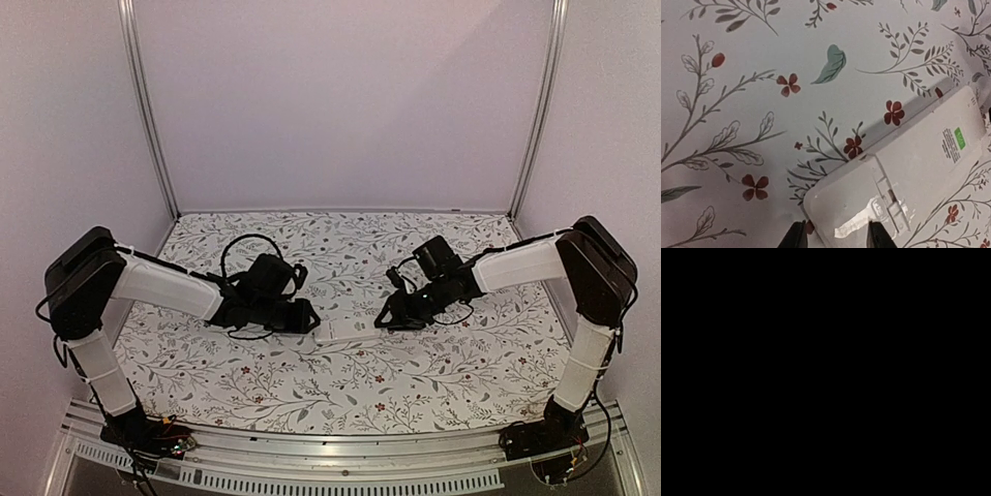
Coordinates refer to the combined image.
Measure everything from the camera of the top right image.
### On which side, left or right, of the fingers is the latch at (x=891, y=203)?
Right.

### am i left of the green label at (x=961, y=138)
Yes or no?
Yes.

